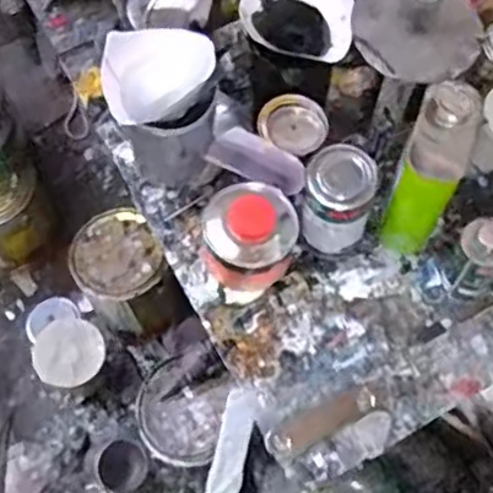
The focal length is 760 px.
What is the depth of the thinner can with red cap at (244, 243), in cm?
81.9
